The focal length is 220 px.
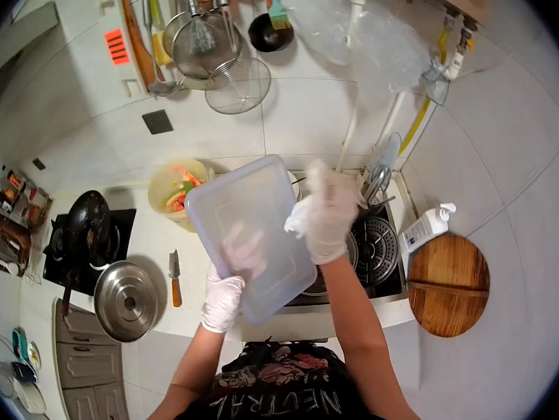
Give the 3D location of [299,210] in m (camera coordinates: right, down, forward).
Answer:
(0.032, 0.000, 0.350)

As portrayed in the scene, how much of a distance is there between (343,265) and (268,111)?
492mm

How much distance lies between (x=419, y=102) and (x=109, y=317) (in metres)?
1.31

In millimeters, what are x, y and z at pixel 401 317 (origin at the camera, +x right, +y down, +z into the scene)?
(448, 386, 620)

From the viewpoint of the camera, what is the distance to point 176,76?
0.44 m

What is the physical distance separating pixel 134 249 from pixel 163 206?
0.30 m

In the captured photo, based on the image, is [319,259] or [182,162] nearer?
[319,259]

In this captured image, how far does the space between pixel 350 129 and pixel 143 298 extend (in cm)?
88.2

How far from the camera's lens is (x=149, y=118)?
0.54 meters

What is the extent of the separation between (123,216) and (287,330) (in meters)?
0.80

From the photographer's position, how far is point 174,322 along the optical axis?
1.922 feet

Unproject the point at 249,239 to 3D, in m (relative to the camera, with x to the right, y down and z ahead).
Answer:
(-0.049, 0.049, 0.350)

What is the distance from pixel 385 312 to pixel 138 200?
1126mm

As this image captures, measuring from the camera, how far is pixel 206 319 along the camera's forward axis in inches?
11.43

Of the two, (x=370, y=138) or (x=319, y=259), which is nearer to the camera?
(x=319, y=259)

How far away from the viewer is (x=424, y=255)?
0.60m

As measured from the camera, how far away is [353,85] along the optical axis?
433 millimetres

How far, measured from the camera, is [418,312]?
57.2cm

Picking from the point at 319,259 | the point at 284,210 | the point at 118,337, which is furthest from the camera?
the point at 118,337

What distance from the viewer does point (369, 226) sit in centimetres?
85.1

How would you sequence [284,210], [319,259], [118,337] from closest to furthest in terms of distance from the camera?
1. [319,259]
2. [284,210]
3. [118,337]

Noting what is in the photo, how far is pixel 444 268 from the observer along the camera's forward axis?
1.660 feet
